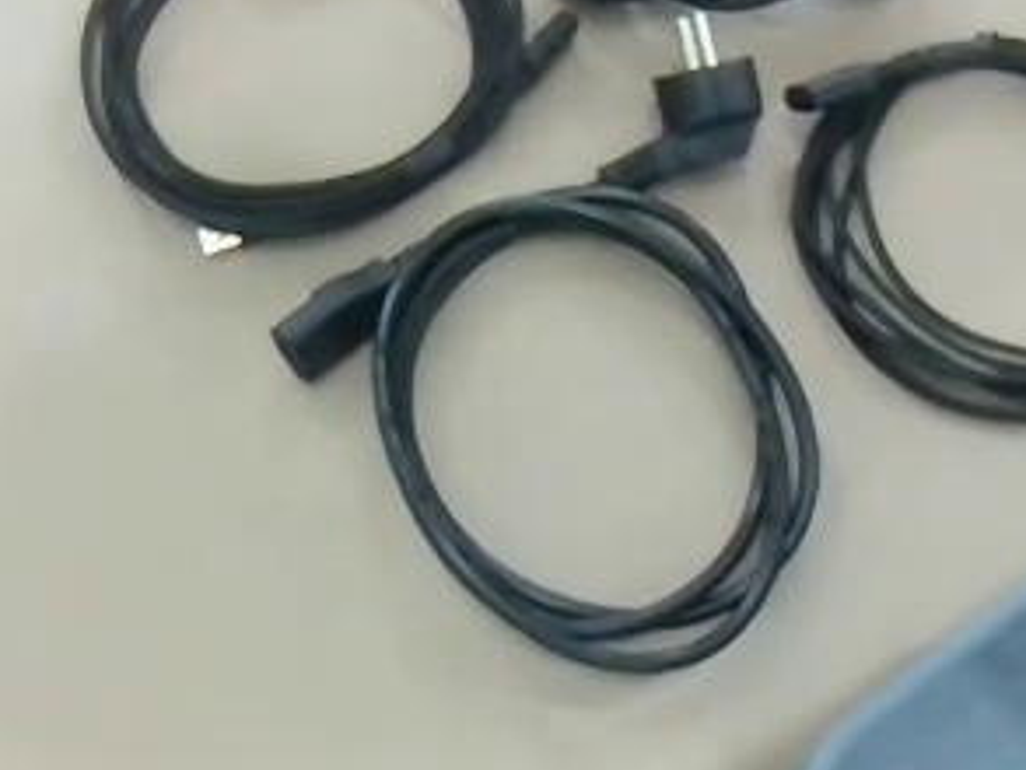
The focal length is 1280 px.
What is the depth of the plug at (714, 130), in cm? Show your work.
Actual size ≈ 3.6 cm
Endpoints: (657, 100), (747, 148)
Apparent size = √((747 − 657)² + (148 − 100)²) = 102 px
Depth = focal length × actual size / apparent size = 1280 × 3.6 / 102 = 45.2 cm
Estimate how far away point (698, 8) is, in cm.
46.4
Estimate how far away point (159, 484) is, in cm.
40.3
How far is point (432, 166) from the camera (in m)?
0.428
